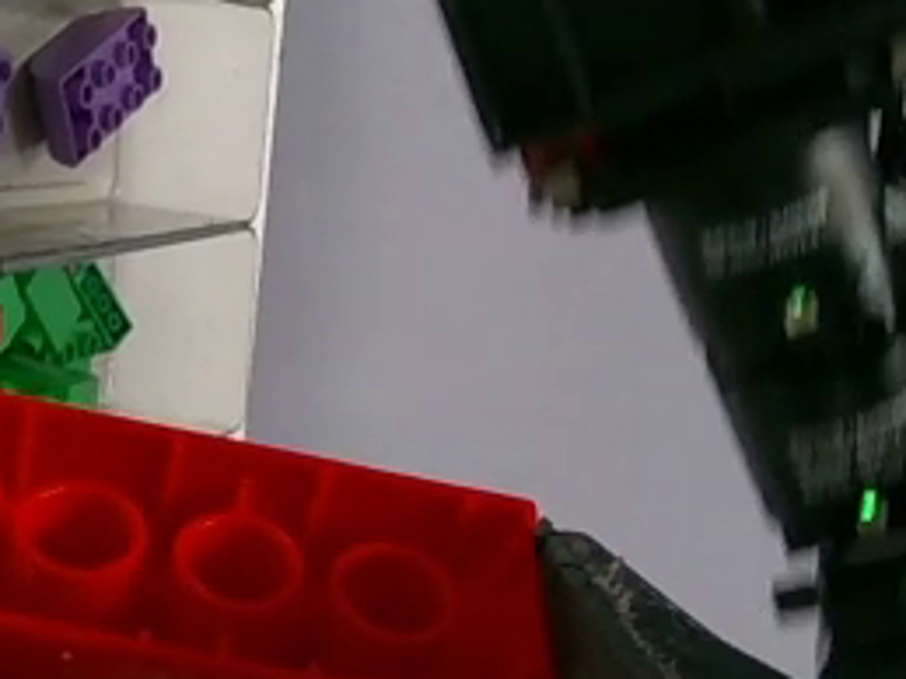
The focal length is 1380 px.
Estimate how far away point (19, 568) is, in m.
0.126
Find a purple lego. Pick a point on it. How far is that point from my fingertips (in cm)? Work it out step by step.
Where the fingertips would meet: at (236, 557), depth ≈ 14.9 cm
Purple lego: at (96, 75), depth ≈ 46.0 cm
Ahead = object depth - fingertip depth = 46.0 - 14.9 = 31.1 cm
Right of the fingertips ≈ -5.8 cm
Down from the fingertips ≈ -12.6 cm
Distance = √(ahead² + right² + down²) = √(31.1² + (-5.8)² + (-12.6)²) = 34.1 cm
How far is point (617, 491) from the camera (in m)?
0.701
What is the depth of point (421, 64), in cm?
70.7
